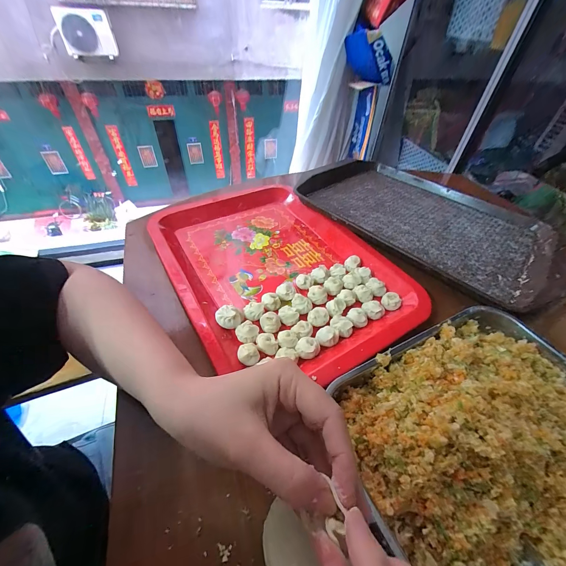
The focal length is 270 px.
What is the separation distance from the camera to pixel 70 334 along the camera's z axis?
10.02 inches

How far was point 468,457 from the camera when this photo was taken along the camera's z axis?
0.19m

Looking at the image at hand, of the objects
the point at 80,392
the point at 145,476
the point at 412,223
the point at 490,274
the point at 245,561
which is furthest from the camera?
the point at 80,392

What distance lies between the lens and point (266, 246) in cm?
43.3

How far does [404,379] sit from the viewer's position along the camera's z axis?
25.0 cm

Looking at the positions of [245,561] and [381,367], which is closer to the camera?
[245,561]

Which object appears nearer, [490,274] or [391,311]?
[391,311]

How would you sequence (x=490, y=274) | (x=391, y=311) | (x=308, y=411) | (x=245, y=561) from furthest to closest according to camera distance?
(x=490, y=274)
(x=391, y=311)
(x=245, y=561)
(x=308, y=411)

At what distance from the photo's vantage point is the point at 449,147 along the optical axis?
103.6 centimetres

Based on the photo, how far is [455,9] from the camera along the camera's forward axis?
3.004ft

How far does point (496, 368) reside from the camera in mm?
259

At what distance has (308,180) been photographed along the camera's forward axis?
0.51 meters

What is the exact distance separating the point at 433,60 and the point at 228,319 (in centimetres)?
130.4

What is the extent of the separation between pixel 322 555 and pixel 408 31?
4.716 ft

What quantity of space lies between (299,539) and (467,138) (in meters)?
0.99

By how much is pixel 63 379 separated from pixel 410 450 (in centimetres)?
50.4

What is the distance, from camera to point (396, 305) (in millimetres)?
342

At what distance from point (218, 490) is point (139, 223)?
0.40 meters

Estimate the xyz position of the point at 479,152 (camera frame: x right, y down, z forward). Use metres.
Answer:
(0.584, -0.390, 0.804)

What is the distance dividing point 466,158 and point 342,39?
2.492 feet

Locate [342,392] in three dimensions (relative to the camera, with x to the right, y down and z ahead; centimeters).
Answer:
(5.4, 10.0, 24.8)

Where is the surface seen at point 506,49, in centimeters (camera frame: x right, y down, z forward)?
(54.1, -56.4, 65.2)

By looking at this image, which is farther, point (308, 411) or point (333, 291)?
point (333, 291)
